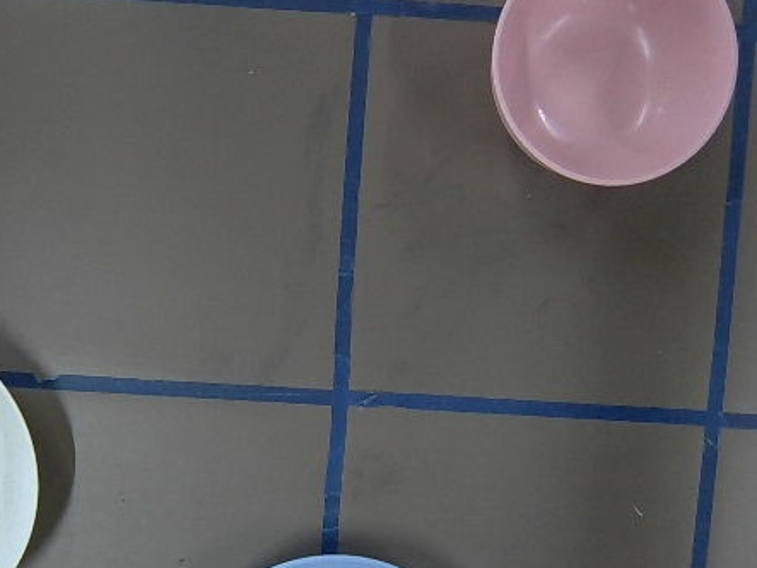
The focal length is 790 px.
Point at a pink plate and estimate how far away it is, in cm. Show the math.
Pixel: (616, 55)
Opposite edges: (492, 63), (735, 63)
Size in the image = 735 − 492 = 243 px
Actual size ≈ 13.4 cm
Depth = focal length × actual size ÷ size in the image = 790 × 13.4 ÷ 243 = 43.6 cm
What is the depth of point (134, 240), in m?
0.492
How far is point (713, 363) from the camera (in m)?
0.504
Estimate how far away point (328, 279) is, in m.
0.496
